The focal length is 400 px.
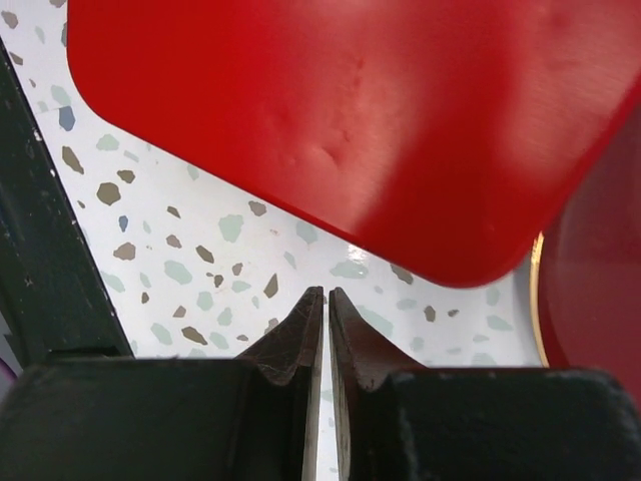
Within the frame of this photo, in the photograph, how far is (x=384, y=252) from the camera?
13.9 cm

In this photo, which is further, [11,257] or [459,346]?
[11,257]

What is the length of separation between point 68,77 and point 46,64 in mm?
15

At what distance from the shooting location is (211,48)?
0.428 ft

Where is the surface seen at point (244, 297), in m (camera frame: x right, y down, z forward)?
(-0.054, 0.032, 0.254)

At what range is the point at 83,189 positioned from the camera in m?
0.256

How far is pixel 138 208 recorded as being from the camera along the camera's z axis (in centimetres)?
25.0

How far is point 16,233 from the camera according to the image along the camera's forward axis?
28.3cm

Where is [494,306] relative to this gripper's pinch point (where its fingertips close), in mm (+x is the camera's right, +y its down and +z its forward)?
(91, 14, 62)

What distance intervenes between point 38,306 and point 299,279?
22.3cm

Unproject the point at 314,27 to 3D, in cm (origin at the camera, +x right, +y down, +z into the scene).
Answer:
(-0.4, -6.7, 12.0)

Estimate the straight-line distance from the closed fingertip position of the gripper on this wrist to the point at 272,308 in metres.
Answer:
0.110

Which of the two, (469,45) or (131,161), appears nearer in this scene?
(469,45)

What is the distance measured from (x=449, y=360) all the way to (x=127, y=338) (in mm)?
235

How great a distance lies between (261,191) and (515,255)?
9.1cm

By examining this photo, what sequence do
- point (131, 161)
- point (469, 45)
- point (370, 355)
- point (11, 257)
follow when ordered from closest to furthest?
point (370, 355) < point (469, 45) < point (131, 161) < point (11, 257)

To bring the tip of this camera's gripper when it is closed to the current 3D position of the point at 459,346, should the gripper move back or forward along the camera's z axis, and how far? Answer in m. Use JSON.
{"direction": "forward", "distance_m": 0.077}

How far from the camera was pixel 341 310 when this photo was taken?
0.383 ft

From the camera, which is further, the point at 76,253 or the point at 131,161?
the point at 76,253

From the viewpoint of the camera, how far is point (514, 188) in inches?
4.81

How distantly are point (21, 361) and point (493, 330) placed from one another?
383mm

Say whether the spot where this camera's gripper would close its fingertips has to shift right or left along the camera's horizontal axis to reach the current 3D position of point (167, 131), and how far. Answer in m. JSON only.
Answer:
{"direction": "left", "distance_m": 0.059}

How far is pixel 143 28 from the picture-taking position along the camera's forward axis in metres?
0.133

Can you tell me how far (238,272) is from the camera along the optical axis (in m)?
0.248

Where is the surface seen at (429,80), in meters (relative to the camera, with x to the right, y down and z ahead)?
(0.030, -0.050, 0.117)

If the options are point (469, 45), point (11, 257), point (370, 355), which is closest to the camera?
point (370, 355)

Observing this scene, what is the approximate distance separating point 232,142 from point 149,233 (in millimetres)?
144
